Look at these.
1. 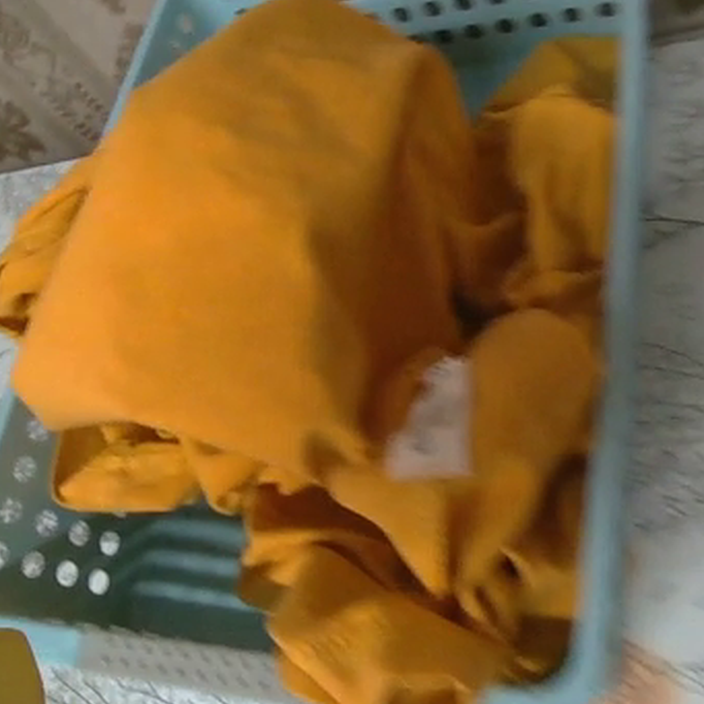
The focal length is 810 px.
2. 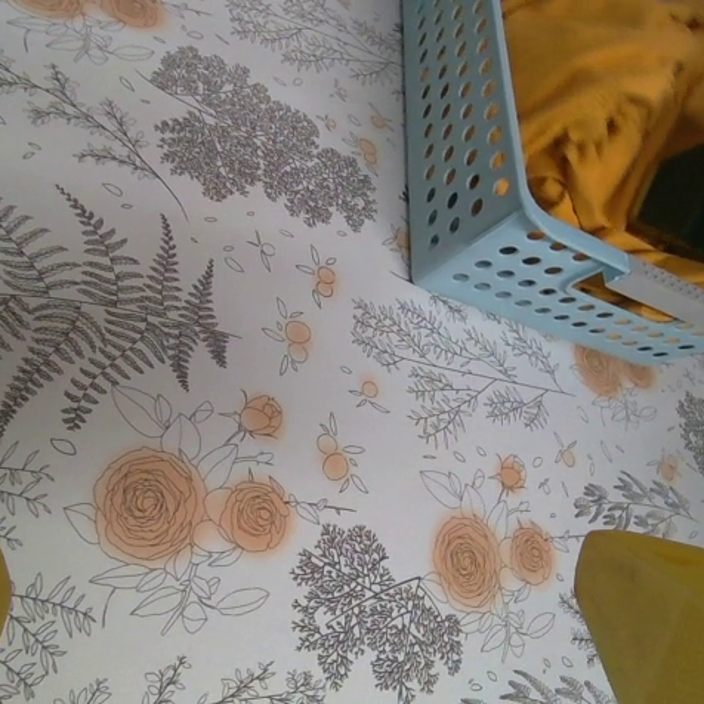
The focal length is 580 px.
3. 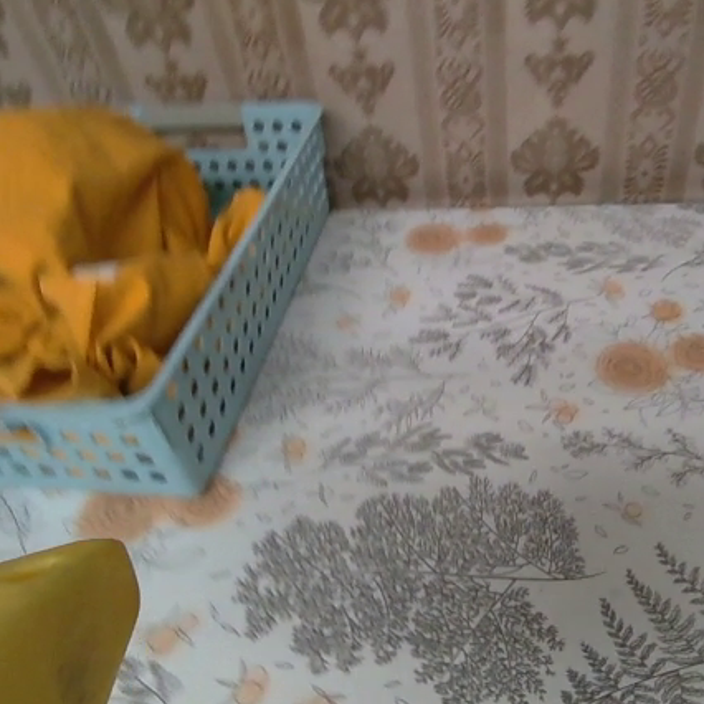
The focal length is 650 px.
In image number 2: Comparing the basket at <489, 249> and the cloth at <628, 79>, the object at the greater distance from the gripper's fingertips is the cloth.
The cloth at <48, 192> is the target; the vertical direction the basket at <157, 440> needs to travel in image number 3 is up.
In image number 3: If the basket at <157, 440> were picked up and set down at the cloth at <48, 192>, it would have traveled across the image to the left.
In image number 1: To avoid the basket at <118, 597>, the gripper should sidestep right.
